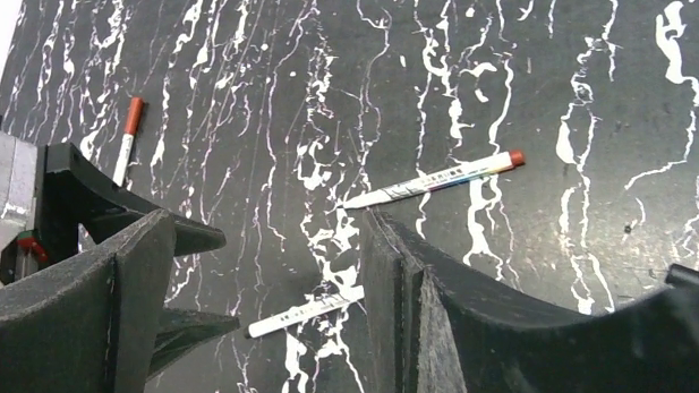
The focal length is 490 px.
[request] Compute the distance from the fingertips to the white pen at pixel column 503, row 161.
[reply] 22.1 centimetres
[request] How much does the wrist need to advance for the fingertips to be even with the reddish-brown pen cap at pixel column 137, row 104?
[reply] 31.0 centimetres
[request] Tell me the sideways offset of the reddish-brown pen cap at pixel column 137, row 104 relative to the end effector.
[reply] left: 15.5 centimetres
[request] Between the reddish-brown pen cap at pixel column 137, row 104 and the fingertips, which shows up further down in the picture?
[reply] the fingertips
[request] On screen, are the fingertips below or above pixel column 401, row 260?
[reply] above
